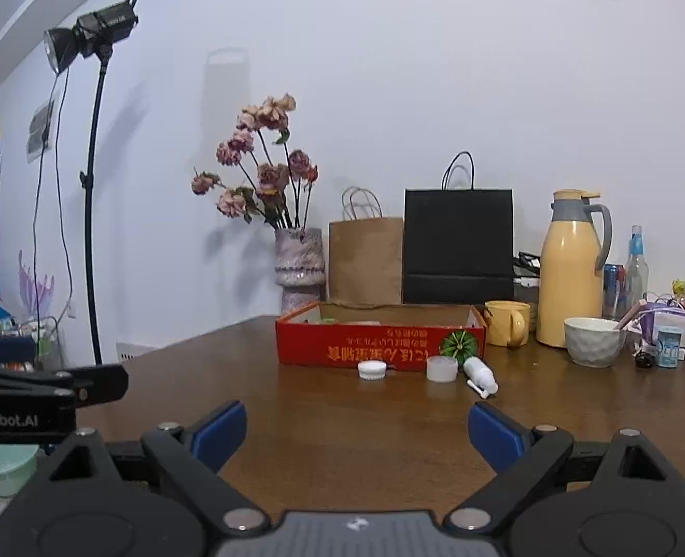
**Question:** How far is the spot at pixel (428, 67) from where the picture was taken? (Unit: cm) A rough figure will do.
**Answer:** 93

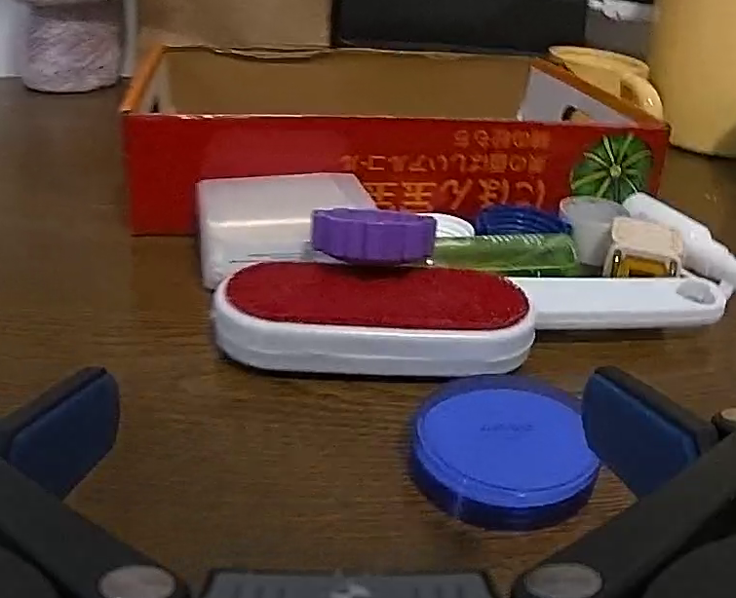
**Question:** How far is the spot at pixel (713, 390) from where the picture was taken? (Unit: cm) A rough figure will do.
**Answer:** 29

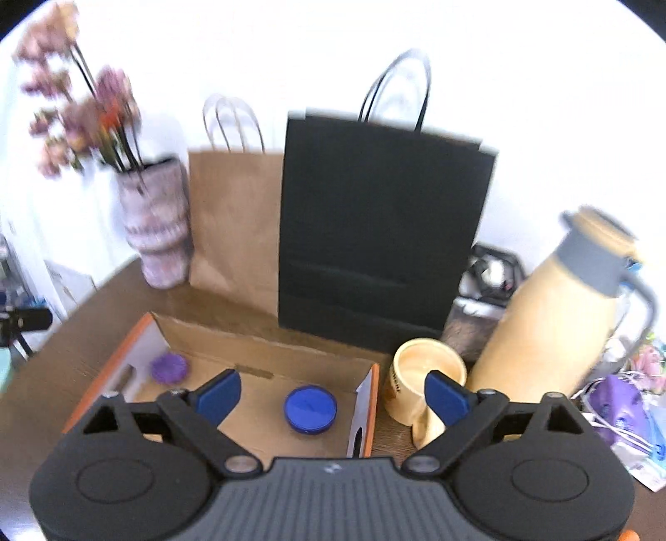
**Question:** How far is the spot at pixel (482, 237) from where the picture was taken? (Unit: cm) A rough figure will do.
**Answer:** 45

